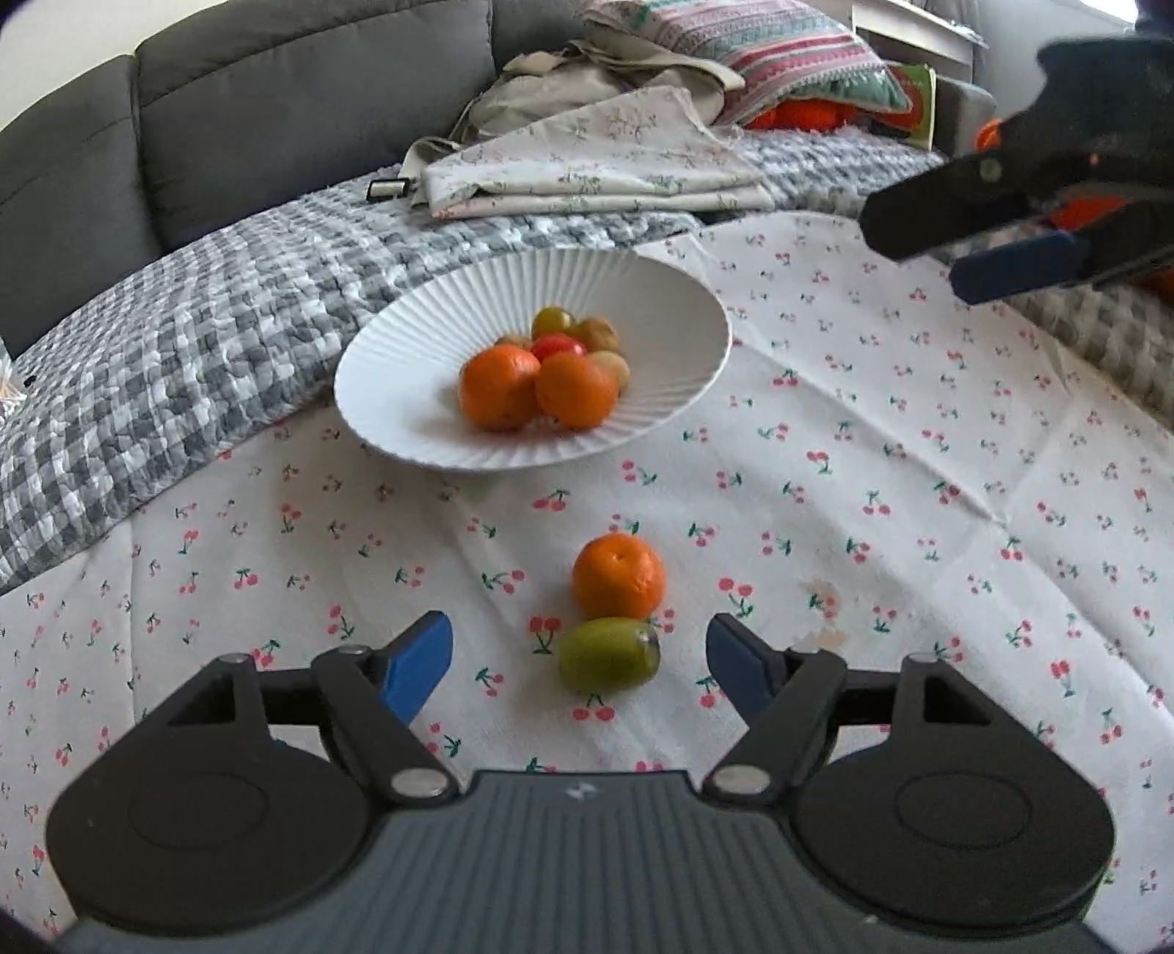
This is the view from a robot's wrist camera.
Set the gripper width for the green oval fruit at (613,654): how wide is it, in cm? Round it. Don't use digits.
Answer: Three centimetres
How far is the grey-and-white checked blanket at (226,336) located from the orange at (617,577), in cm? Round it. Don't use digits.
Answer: Thirty-one centimetres
